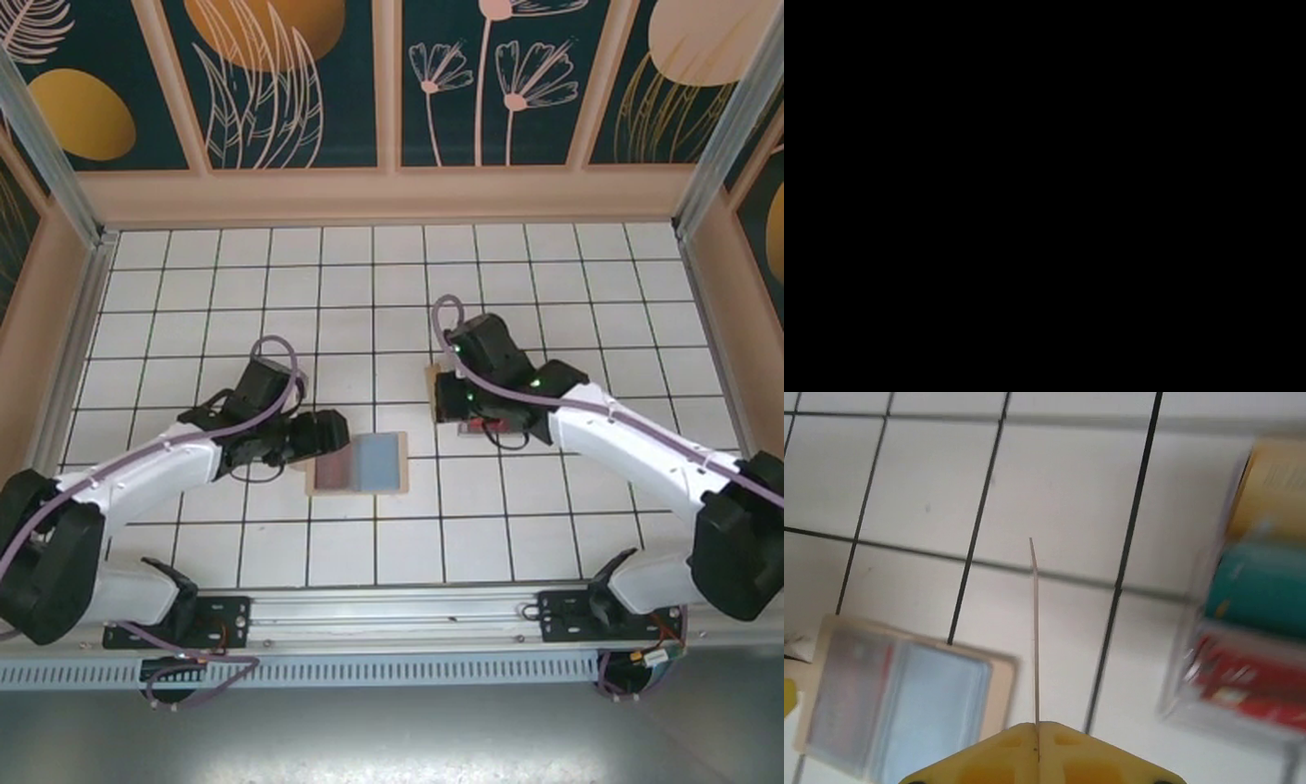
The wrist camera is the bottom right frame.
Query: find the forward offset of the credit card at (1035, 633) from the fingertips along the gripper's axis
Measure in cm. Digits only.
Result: 12.5
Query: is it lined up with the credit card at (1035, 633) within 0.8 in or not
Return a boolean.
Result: False
